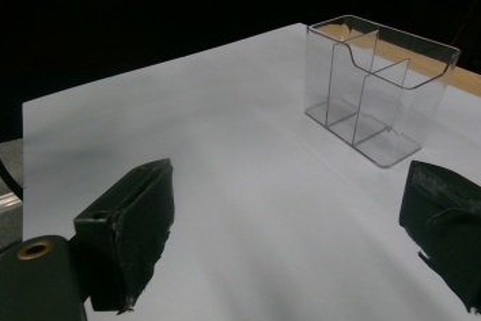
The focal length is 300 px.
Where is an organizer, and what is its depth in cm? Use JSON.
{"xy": [383, 109], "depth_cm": 25.1}
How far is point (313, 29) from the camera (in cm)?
28.8
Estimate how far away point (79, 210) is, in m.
0.274
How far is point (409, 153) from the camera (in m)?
0.287
